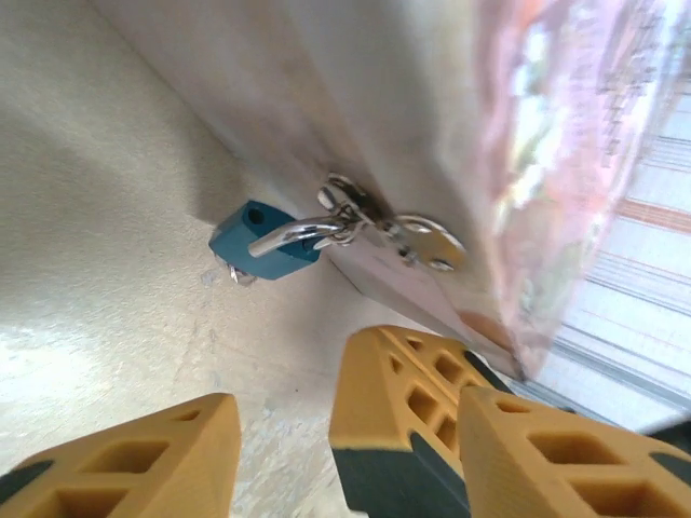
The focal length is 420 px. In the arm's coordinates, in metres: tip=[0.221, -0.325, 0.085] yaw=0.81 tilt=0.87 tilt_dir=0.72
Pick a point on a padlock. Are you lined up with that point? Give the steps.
Padlock: pixel (255, 220)
Going straight down, the gripper lands at: (174, 289)
Error right in the picture ≈ 0.016 m
Error up in the picture ≈ 0.027 m
Picture right, in the arm's axes = (cos(yaw), sin(yaw)) = (cos(0.81), sin(0.81)) = (0.689, 0.724)
Picture up, in the arm's axes = (-sin(yaw), cos(yaw)) = (-0.724, 0.689)
Move = error right × picture right + error up × picture up = 0.016 × (0.689, 0.724) + 0.027 × (-0.724, 0.689) = (-0.009, 0.030) m
New position = tip + move = (0.221, -0.325) + (-0.009, 0.030) = (0.212, -0.295) m
Length of the move = √((-0.009)² + 0.030²) = 0.031 m
Lined up (within 0.02 m)? 0.031 ≥ 0.02, so no
